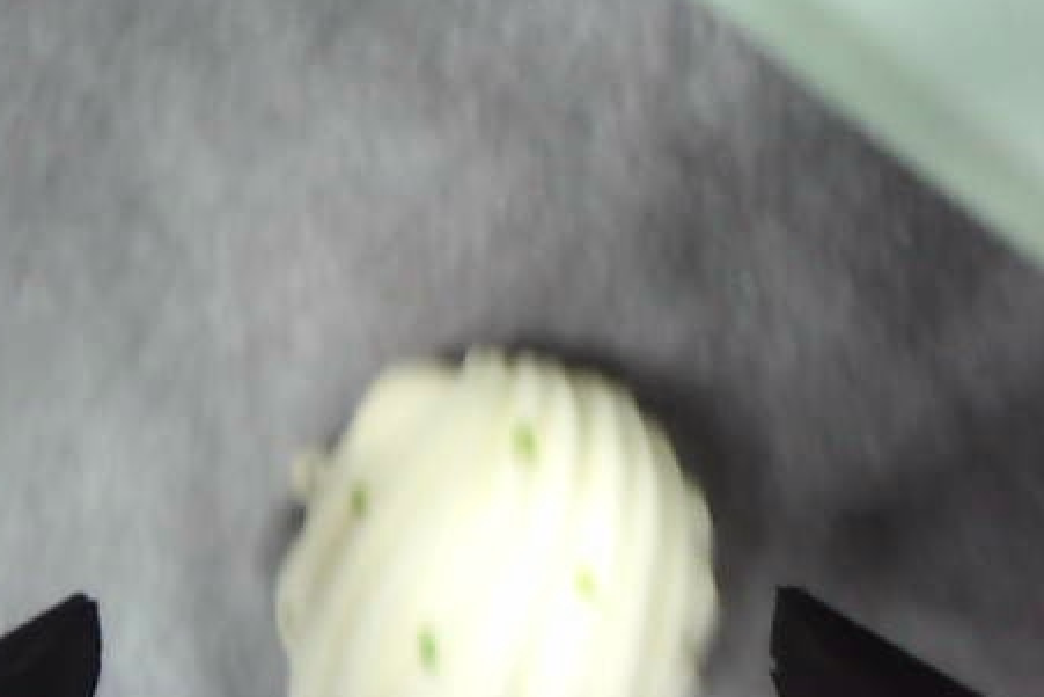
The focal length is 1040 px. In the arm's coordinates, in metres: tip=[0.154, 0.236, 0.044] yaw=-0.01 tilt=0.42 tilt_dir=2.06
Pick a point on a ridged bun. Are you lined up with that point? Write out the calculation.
Ridged bun: pixel (498, 596)
Where the gripper would land: (443, 627)
Error right in the picture ≈ 0.008 m
Error up in the picture ≈ 0.006 m
Picture right, in the arm's axes = (cos(yaw), sin(yaw)) = (cos(-0.01), sin(-0.01)) = (1.000, -0.010)
Picture up, in the arm's axes = (-sin(yaw), cos(yaw)) = (0.010, 1.000)
Move = error right × picture right + error up × picture up = 0.008 × (1.000, -0.010) + 0.006 × (0.010, 1.000) = (0.008, 0.006) m
Target = tip + move = (0.154, 0.236) + (0.008, 0.006) = (0.162, 0.242) m
Distance to move = √(0.008² + 0.006²) = 0.010 m
Lined up (within 0.02 m)? 0.010 < 0.02, so yes
